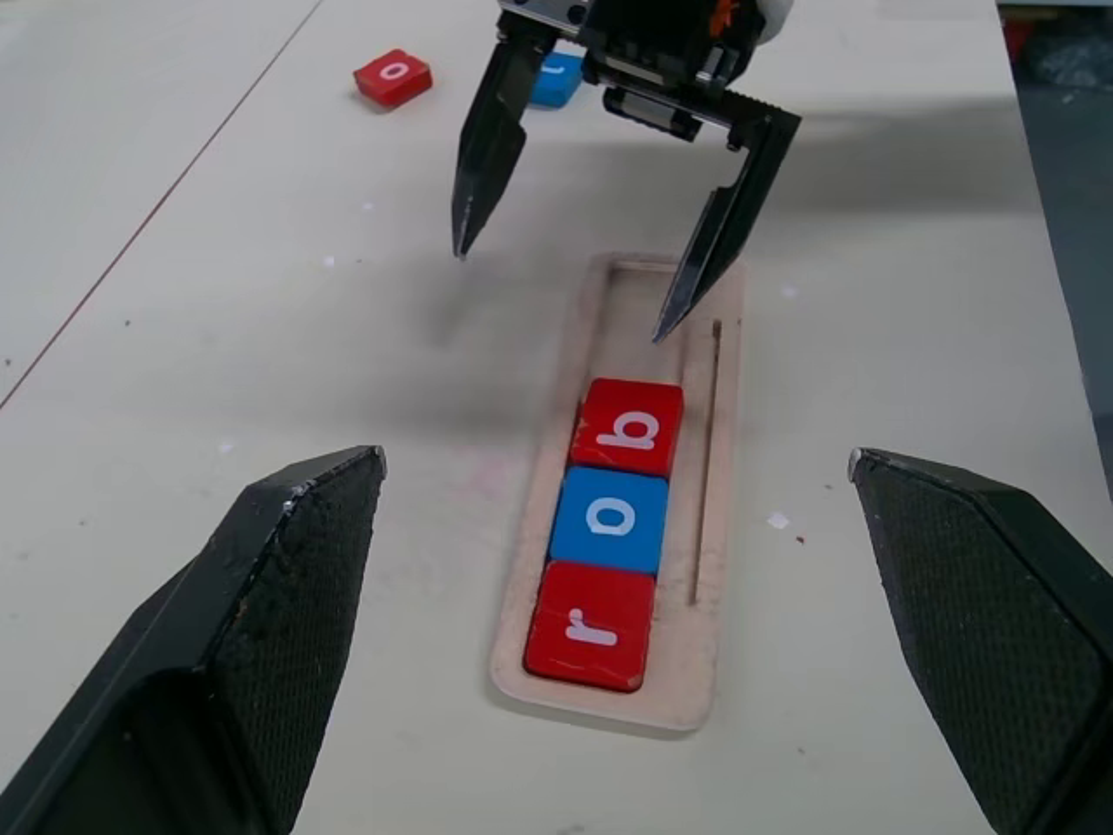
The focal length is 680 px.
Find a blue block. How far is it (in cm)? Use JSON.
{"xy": [609, 526], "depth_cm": 19.6}
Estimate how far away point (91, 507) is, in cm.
21.1
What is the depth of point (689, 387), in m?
0.225
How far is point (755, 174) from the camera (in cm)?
19.8
